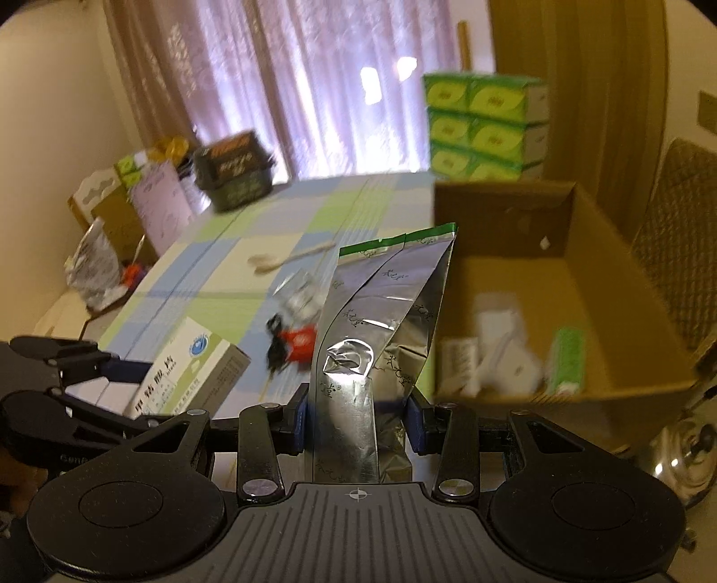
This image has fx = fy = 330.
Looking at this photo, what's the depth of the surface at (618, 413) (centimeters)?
17.6cm
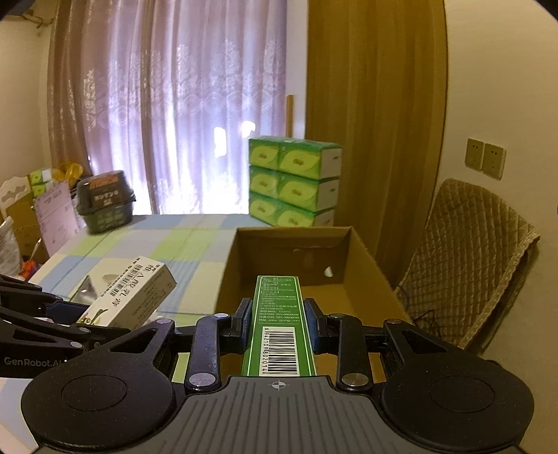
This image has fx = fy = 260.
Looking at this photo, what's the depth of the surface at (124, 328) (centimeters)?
16.4cm
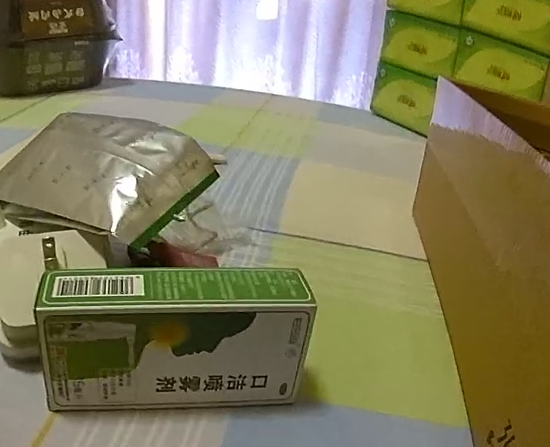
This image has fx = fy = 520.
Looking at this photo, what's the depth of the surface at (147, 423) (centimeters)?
21.6cm
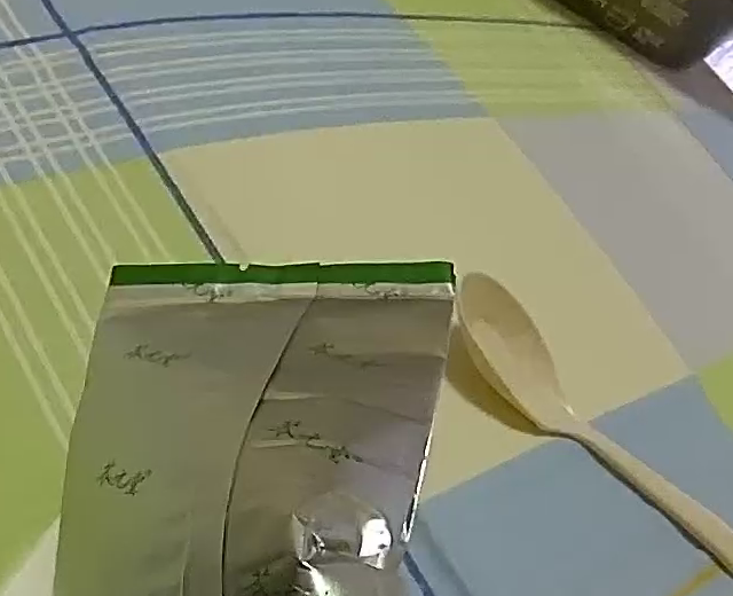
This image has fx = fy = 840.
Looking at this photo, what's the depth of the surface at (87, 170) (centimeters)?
26.6cm
